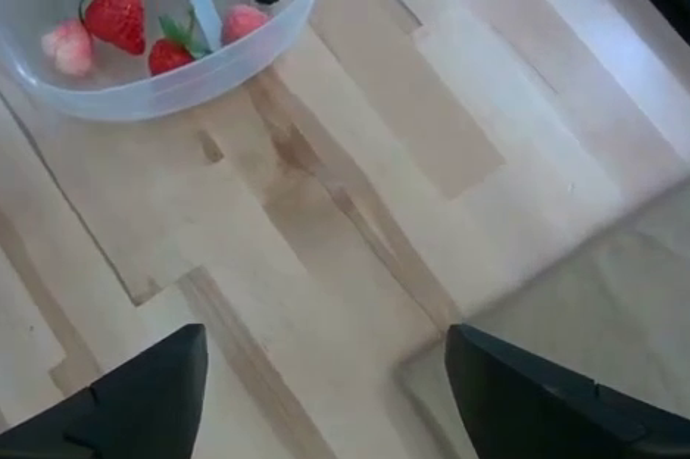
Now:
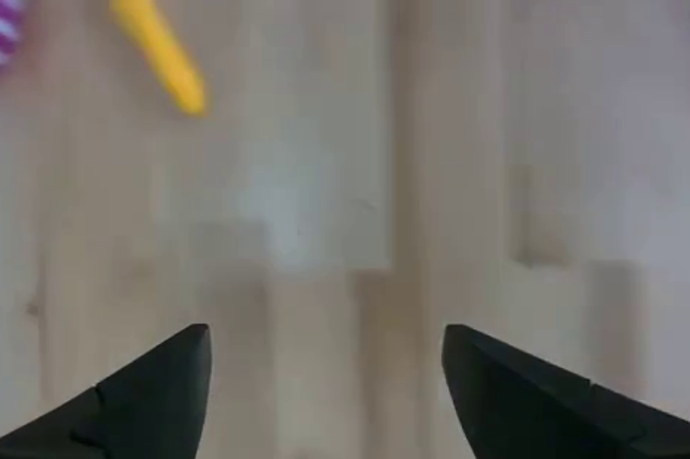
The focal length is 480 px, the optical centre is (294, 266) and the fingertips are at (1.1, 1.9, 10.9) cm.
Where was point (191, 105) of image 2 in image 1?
out of view
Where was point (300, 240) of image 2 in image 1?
[5, 374]
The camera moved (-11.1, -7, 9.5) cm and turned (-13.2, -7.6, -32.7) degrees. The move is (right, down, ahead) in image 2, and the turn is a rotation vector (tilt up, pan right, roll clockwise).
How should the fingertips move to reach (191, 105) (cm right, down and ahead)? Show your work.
Match in image 1: out of view, so can't triangulate
Depth ≈ 17.1 cm
Right of the camera = (x − centre x) × depth ÷ focal length = (191 − 294) × 17.1 ÷ 480 = -3.7 cm
Down from the camera = (y − centre y) × depth ÷ focal length = (105 − 266) × 17.1 ÷ 480 = -5.7 cm
From the fingertips = (right, down, depth) − fingertips = (-3.7, -5.7, 17.1) − (1.1, 1.9, 10.9) = (-4.8, -7.6, 6.2) cm
Between the fingers? no
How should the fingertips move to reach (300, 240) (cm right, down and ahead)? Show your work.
Match in image 1: (5, 374)
Lens distortion: small
Without the rotation = (5, 374) rotated by (13.2, 7.6, 32.7) degrees = (99, 119)
Parallax in x = 99 − 300 = -201 px
Pixels from centre = 99 − 294 = -195 px
Depth = (focal length × move right − pixels from centre × move ahead) ÷ parallax = (480 × (-11.1) − (-195) × 9.5) ÷ (-201) = (-5328 − (-1852.5)) ÷ (-201) = -3475.5 ÷ (-201) = 17.3 cm
Right of the camera = (x − centre x) × depth ÷ focal length = (300 − 294) × 17.3 ÷ 480 = 0.2 cm
Down from the camera = (y − centre y) × depth ÷ focal length = (240 − 266) × 17.3 ÷ 480 = -0.9 cm
From the fingertips = (right, down, depth) − fingertips = (0.2, -0.9, 17.3) − (1.1, 1.9, 10.9) = (-0.9, -2.8, 6.4) cm
Between the fingers? no
